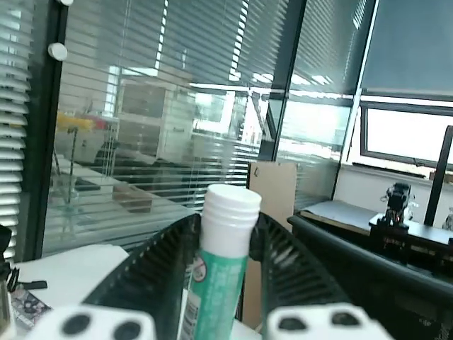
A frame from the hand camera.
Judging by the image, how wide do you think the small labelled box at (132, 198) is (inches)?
2.4 in.
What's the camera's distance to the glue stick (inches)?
4.8 in.
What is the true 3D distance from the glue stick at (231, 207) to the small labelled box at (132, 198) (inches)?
30.6 in.
